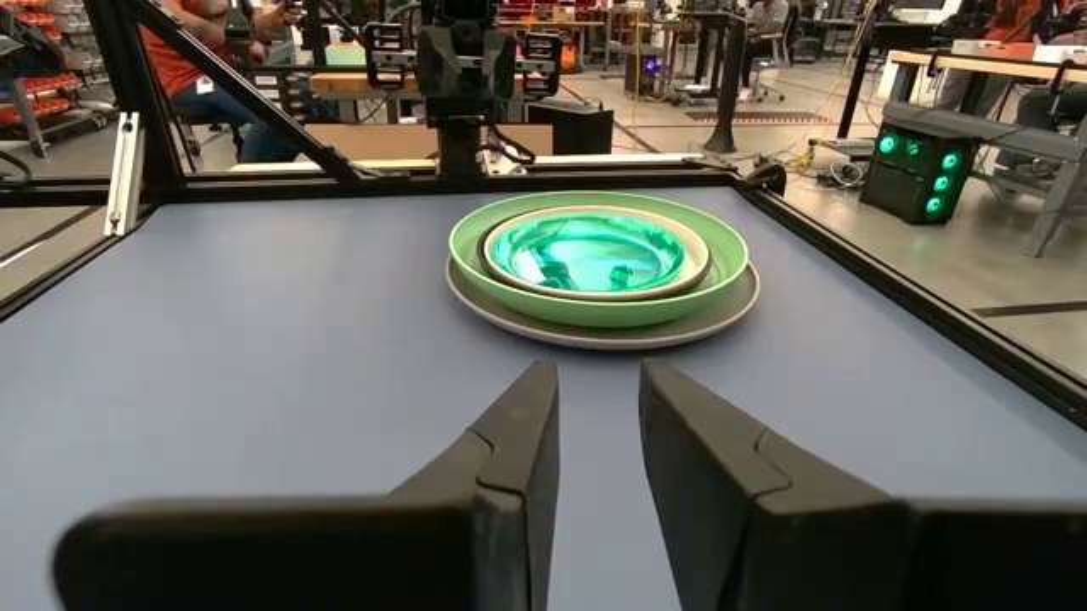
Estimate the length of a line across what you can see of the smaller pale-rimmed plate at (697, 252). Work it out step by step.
True size ≈ 17.9 cm
Edges: (481, 253), (709, 253)
Size in pixels = 709 − 481 = 228 px
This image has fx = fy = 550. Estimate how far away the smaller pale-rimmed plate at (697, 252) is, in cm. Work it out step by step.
Depth = focal length × true size / size in pixels = 550 × 17.9 / 228 = 43.2 cm
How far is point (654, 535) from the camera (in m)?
0.249
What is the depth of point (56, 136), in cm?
384.6
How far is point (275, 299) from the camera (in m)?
0.449
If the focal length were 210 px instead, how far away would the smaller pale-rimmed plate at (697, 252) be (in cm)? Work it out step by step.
Depth = focal length × true size / size in pixels = 210 × 17.9 / 228 = 16.5 cm
